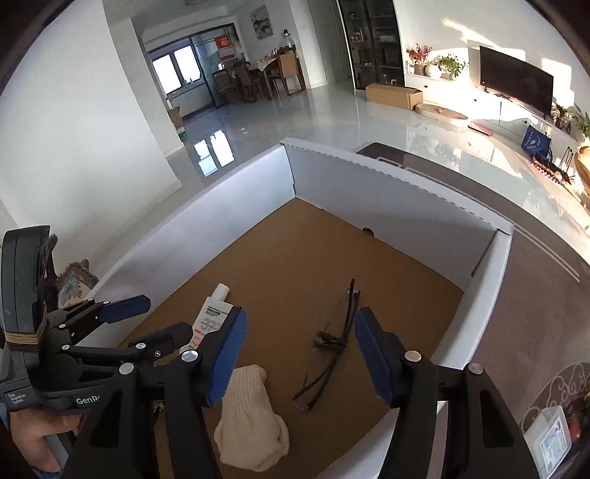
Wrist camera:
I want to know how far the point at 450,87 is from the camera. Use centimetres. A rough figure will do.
approximately 151 cm
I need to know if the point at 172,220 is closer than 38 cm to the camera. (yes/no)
yes
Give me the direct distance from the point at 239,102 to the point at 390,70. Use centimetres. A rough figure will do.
approximately 297 cm
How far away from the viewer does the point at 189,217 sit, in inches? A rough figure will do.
approximately 10 in
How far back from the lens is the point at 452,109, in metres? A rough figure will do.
approximately 1.67 m
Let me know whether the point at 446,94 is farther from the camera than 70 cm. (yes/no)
yes
